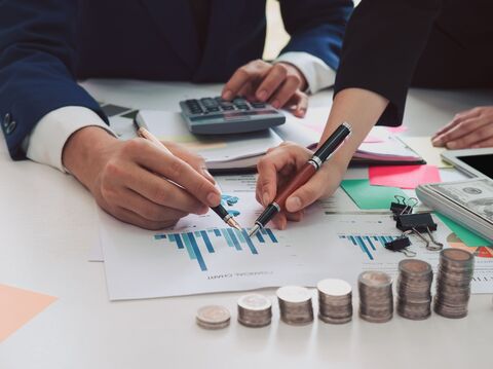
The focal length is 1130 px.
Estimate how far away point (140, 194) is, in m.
1.07
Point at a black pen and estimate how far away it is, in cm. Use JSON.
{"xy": [303, 175], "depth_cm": 111.1}
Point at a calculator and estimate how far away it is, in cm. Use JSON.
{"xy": [228, 115], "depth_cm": 129.3}
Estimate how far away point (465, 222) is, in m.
1.08
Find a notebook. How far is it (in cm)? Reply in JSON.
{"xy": [262, 141], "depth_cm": 127.0}
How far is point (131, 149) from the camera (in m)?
1.07
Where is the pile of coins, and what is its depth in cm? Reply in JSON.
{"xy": [454, 283], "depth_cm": 94.5}
